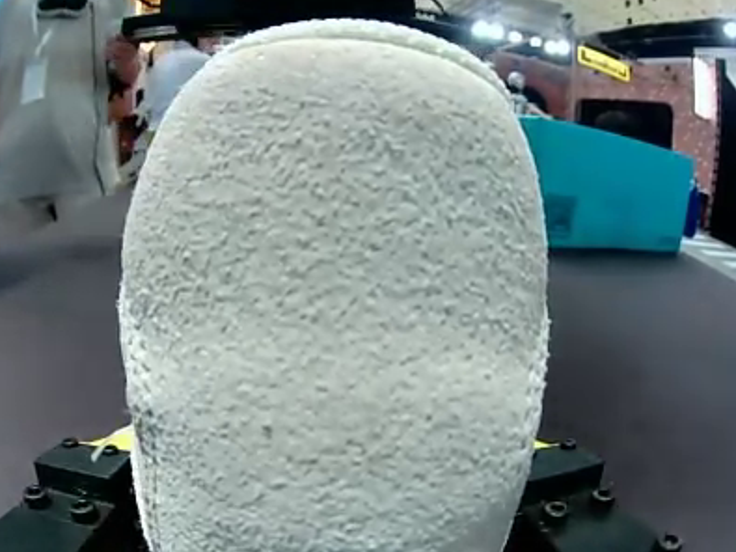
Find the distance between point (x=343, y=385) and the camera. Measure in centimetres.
4.9 centimetres.
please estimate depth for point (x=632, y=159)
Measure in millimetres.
381 millimetres.
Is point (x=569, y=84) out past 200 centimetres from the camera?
Yes.
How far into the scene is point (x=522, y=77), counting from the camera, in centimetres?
412.9 centimetres.
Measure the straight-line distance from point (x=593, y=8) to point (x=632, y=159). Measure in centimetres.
693.0 centimetres.
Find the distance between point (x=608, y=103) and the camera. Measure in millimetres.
4956 millimetres.
